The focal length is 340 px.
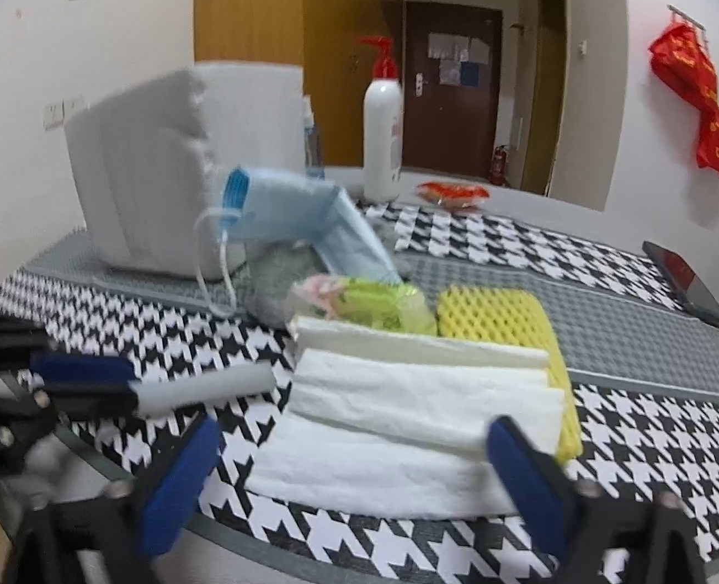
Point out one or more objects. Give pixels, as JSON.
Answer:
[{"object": "bench", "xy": [683, 443]}]

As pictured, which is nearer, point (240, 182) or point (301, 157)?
point (240, 182)

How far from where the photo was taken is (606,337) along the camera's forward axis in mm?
193

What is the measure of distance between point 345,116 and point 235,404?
196.3 centimetres

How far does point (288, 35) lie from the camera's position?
110.8 cm

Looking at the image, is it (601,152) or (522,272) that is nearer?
(522,272)

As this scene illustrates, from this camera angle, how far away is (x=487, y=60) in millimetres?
2795

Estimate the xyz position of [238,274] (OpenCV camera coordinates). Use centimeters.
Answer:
(-9.5, -1.5, 25.5)

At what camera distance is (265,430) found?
0.457 ft

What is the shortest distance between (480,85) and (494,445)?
3894 mm

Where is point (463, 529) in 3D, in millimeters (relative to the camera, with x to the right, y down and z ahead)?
(40, 89, 100)

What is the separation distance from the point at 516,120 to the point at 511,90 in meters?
0.494

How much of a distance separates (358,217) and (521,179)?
2860 mm

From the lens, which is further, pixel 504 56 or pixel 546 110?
pixel 504 56

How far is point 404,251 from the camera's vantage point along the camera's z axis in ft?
0.943

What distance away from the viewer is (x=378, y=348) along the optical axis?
0.146 meters

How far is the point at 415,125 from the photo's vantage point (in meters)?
3.439

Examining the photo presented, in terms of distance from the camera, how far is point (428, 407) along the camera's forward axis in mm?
127
